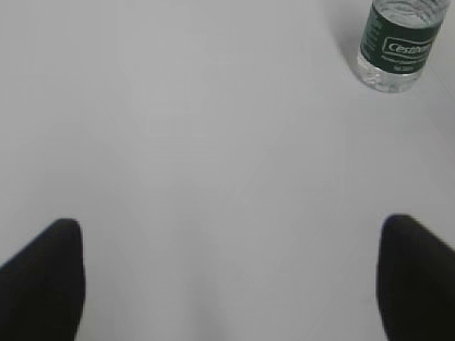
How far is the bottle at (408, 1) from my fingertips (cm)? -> The gap is 35.2 cm.
